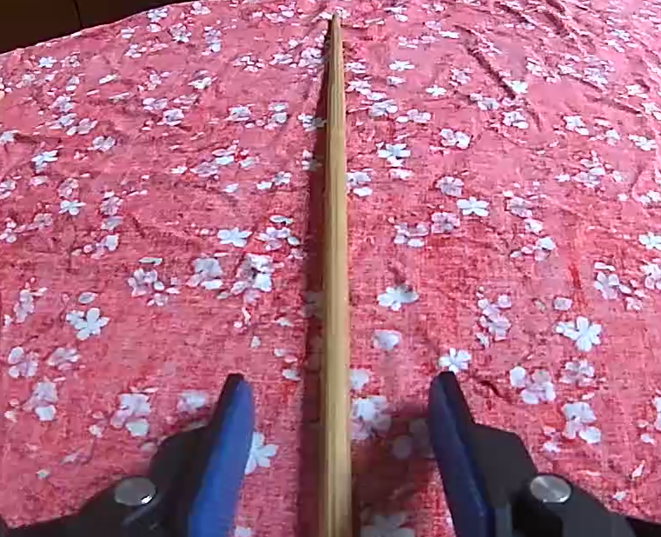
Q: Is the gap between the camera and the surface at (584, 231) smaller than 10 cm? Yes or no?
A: no
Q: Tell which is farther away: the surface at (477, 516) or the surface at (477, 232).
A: The more distant is the surface at (477, 232).
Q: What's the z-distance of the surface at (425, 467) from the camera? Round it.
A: I'd estimate 12 cm.
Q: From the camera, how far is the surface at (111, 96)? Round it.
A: Maybe 22 cm.
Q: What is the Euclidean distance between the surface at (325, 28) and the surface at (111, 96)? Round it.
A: Somewhere around 11 cm.
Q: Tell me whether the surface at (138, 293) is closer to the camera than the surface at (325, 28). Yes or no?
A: yes
